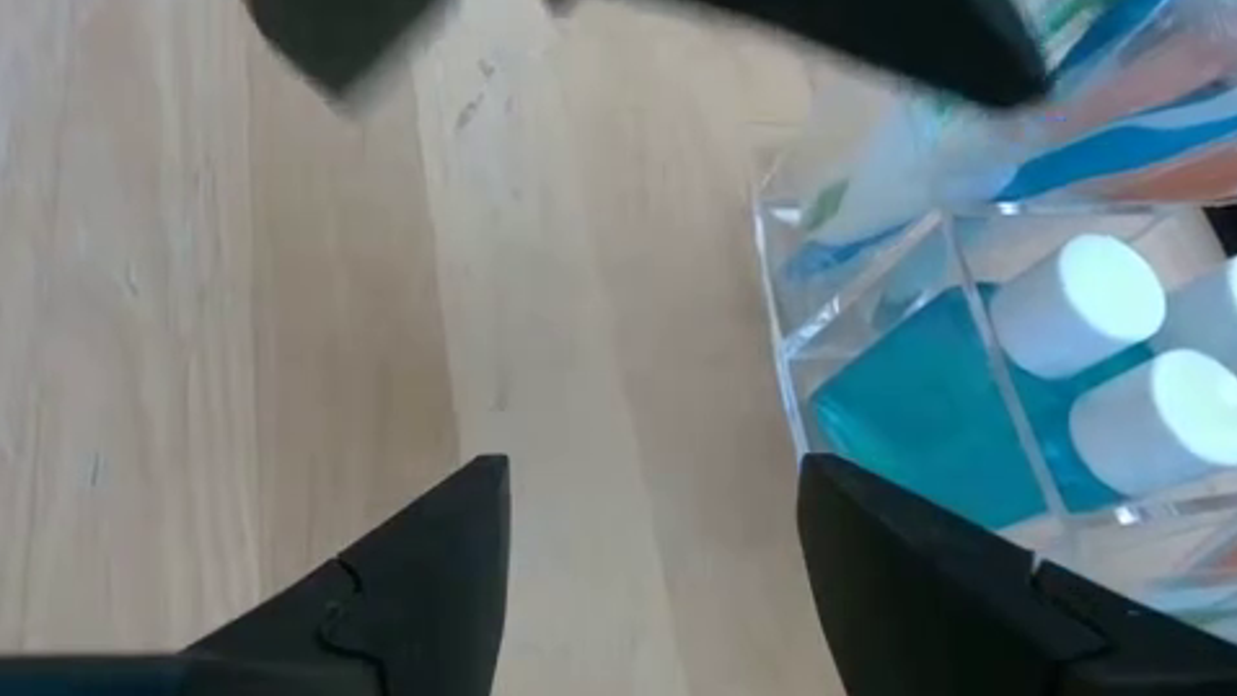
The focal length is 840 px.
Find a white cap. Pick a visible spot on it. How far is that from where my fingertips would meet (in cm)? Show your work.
Where the fingertips would meet: pixel (654, 485), depth ≈ 10.9 cm
White cap: pixel (1077, 309), depth ≈ 15.1 cm
Ahead = object depth − fingertip depth = 15.1 − 10.9 = 4.2 cm
Right of the fingertips ≈ 8.1 cm
Down from the fingertips ≈ -2.5 cm
Straight-line distance = √(ahead² + right² + down²) = √(4.2² + 8.1² + (-2.5)²) = 9.5 cm
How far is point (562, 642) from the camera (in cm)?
19.5
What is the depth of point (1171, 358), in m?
0.149
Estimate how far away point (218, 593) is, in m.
0.181
